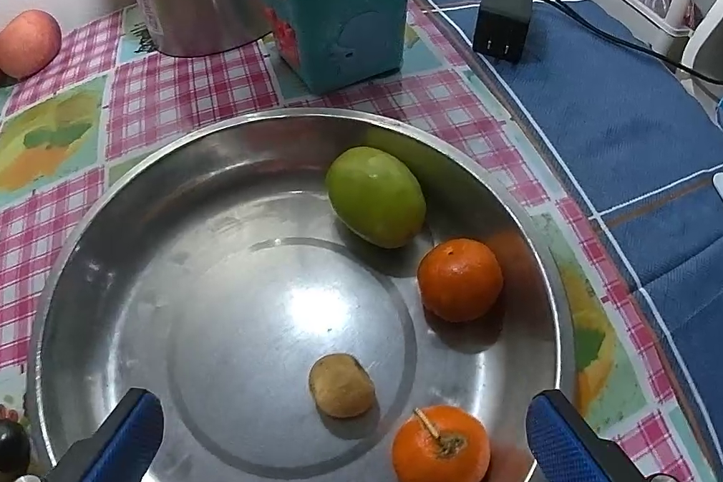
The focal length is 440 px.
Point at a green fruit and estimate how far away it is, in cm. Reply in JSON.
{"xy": [373, 191], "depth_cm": 18.5}
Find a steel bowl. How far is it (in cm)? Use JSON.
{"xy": [202, 288], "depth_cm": 20.7}
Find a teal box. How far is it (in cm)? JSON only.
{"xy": [337, 10], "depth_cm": 20.9}
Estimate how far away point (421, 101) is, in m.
0.259
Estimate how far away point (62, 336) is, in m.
0.172
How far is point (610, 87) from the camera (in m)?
0.264
